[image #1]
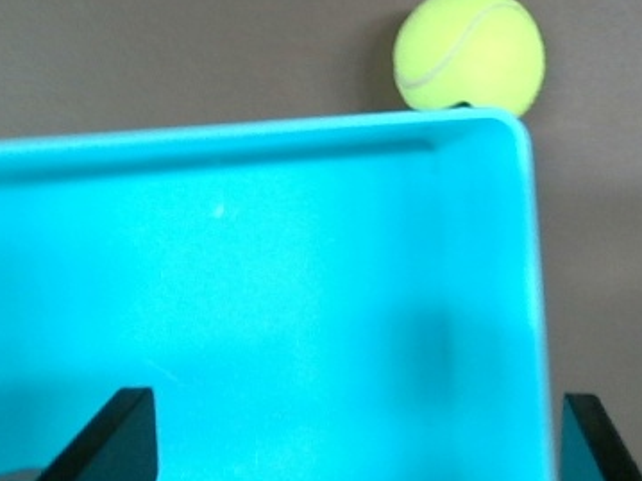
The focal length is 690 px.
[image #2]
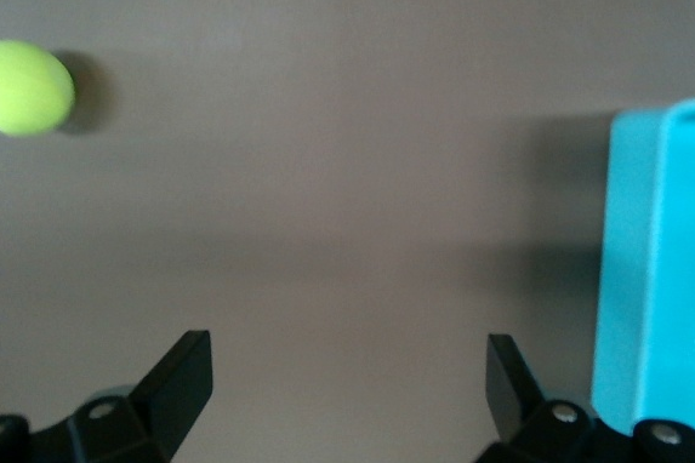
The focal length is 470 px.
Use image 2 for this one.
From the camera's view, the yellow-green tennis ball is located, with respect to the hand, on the left.
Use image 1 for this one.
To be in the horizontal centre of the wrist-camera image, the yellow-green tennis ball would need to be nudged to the left.
